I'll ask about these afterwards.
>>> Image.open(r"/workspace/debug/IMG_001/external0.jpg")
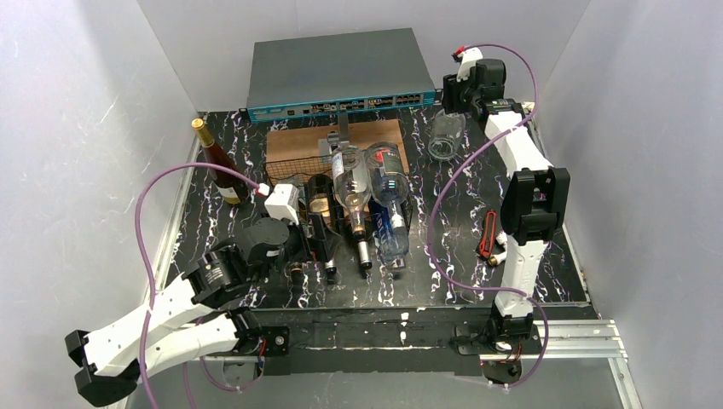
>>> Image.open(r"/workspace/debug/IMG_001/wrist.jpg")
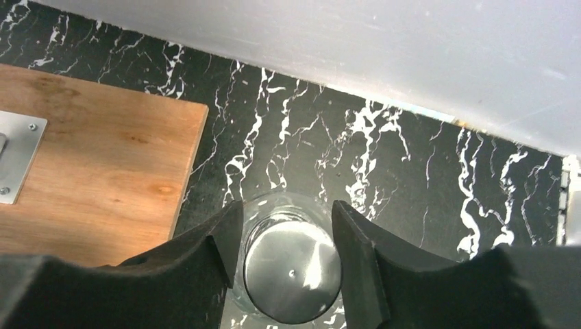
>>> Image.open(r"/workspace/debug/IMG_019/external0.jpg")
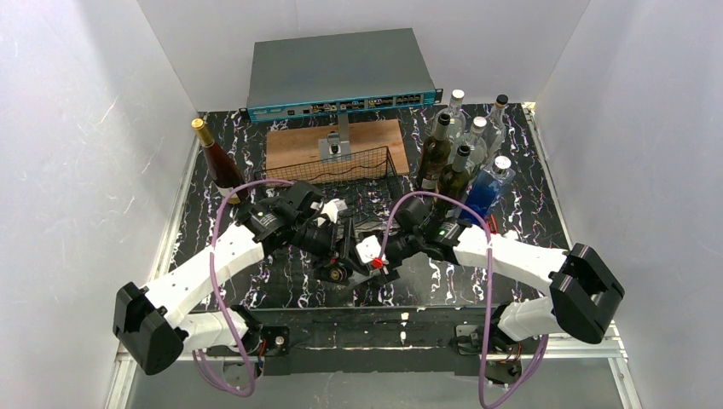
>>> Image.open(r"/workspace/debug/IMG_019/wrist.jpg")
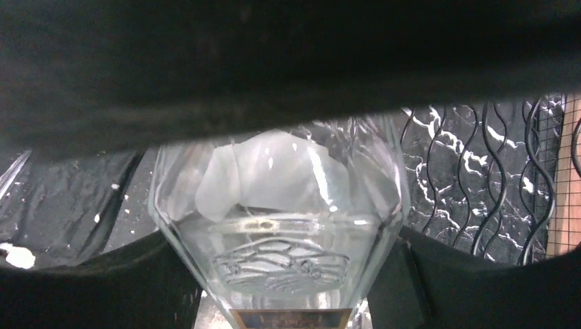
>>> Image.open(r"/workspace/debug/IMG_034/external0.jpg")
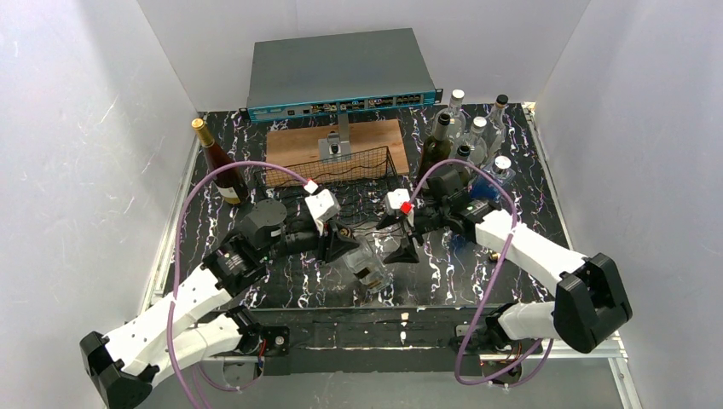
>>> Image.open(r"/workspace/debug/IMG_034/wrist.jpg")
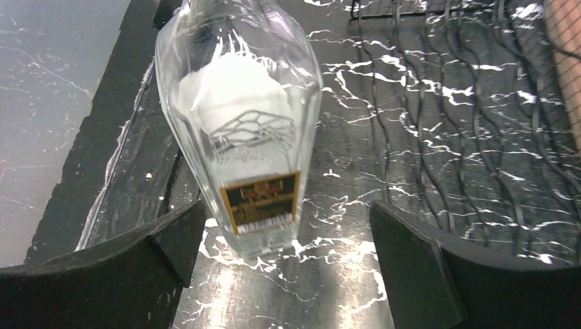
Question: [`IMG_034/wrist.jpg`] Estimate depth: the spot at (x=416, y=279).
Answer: The spot at (x=416, y=279) lies at roughly 95 millimetres from the camera.

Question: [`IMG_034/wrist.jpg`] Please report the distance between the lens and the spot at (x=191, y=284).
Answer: The camera is separated from the spot at (x=191, y=284) by 281 millimetres.

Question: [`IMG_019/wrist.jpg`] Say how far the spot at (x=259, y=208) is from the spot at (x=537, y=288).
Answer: The distance from the spot at (x=259, y=208) to the spot at (x=537, y=288) is 52 millimetres.

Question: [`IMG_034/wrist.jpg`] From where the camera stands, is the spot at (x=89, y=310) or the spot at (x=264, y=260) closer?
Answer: Between the spot at (x=264, y=260) and the spot at (x=89, y=310), the nearer to the camera turns out to be the spot at (x=89, y=310).

